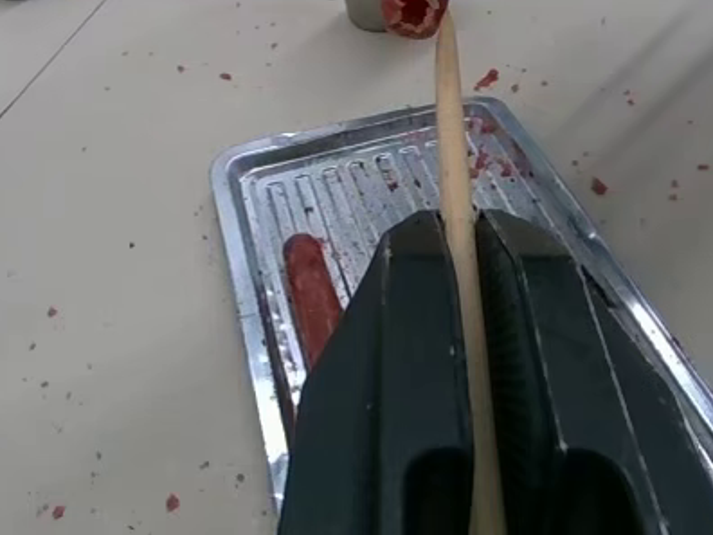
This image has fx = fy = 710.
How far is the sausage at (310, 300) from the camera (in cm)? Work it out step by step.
Actual size ≈ 1.6 cm
Edge pixels: (292, 304), (338, 295)
Size in pixels = √((338 - 292)² + (304 - 295)²) = 47 px
Depth = focal length × actual size / size in pixels = 710 × 1.6 / 47 = 24.2 cm
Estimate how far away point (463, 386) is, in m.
0.063
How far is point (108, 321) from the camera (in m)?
0.259
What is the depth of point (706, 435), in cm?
20.2
